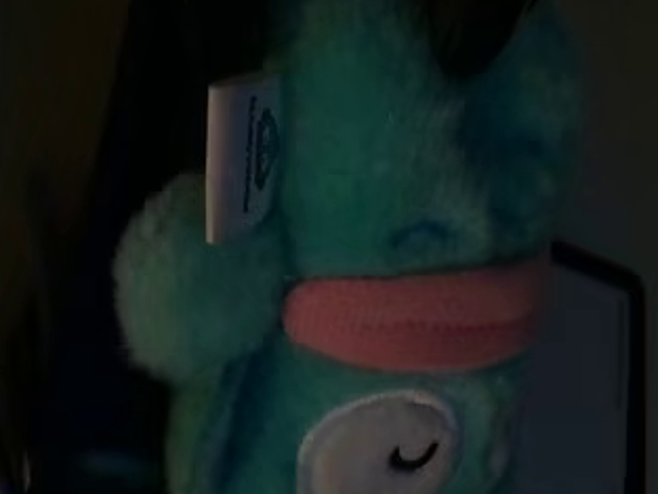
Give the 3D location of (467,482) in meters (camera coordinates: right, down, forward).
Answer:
(0.019, 0.033, 0.122)

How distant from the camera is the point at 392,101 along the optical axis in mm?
91

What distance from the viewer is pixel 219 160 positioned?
8.6cm

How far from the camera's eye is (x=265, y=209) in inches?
3.81

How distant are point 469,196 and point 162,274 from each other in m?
0.038

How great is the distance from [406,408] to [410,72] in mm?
44

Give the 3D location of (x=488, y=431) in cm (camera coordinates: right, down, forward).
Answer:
(2.2, 2.5, 11.8)

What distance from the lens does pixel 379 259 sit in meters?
0.101

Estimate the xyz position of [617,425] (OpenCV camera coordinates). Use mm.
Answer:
(94, 58, 286)

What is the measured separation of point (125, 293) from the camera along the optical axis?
0.096 meters

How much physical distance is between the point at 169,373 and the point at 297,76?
3.8 cm

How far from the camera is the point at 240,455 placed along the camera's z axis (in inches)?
4.21

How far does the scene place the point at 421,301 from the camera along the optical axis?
0.340ft

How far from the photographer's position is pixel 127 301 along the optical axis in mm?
96

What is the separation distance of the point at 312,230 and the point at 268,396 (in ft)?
0.072

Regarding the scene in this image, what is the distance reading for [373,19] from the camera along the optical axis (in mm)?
88

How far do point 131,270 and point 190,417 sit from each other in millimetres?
21

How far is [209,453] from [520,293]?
0.146ft
